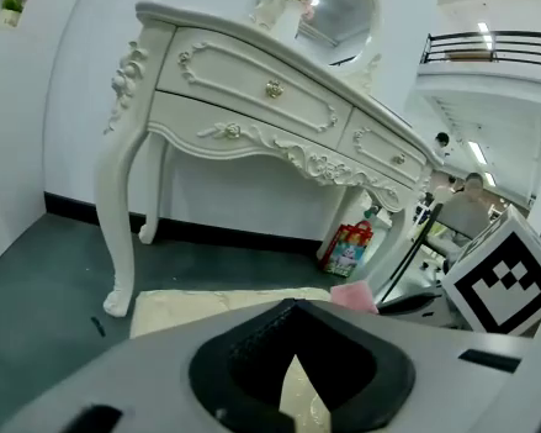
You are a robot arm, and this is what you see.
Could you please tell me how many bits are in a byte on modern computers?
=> A byte has eight bits on modern computers.
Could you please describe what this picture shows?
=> A gripper's-eye view shows an ornate white dressing table with carved flowers and a mirror, a cream cushioned surface in front of it, a colorful bag on the floor, and people in the background at the right.
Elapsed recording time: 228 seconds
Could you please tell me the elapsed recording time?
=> The elapsed recording time is 228 seconds.
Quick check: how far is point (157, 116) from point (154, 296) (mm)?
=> 300 millimeters.
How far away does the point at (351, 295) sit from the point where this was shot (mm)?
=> 194 millimeters.
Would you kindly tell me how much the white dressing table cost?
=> I'm afraid the photo can't tell me what it cost.
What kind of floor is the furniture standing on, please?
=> It is standing on a smooth, dark greenish-grey floor.
